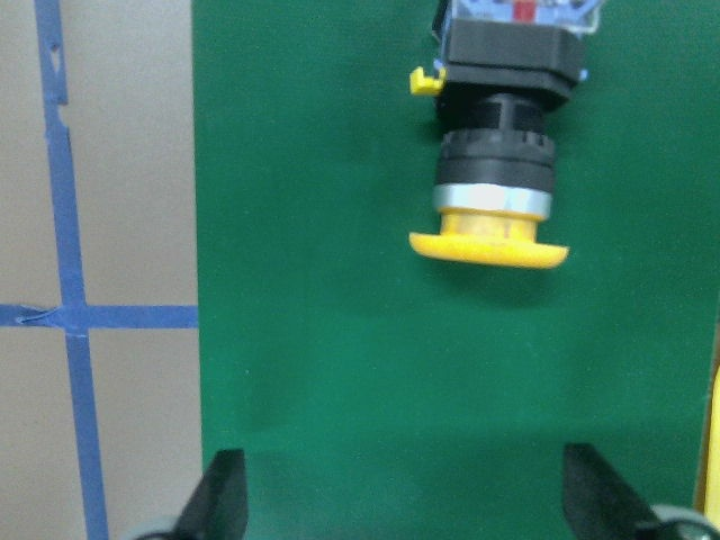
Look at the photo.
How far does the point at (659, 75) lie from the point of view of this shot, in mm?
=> 139 mm
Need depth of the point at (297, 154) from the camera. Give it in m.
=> 0.144 m
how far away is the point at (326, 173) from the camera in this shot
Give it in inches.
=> 5.7 in
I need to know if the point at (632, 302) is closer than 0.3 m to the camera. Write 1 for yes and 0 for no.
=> 1
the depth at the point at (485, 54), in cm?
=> 12.7 cm
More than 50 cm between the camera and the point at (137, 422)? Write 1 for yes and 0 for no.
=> 0
